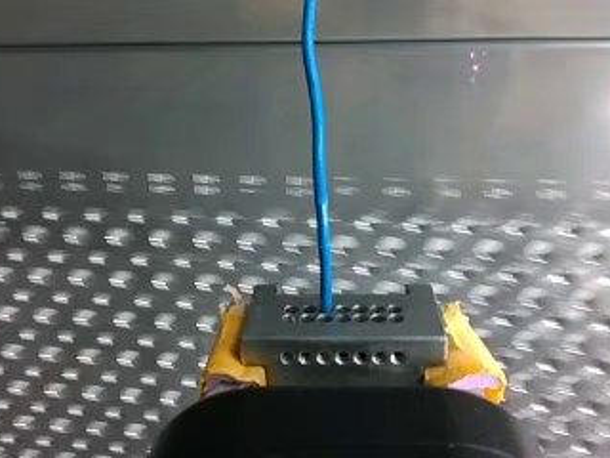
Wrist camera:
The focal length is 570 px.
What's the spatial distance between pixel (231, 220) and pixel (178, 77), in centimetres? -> 6.1 centimetres
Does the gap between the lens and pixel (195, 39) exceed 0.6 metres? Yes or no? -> no
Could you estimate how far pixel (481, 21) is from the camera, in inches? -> 8.2 inches
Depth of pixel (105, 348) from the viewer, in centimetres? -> 27.6 centimetres
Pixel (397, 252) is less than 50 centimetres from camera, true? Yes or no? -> yes
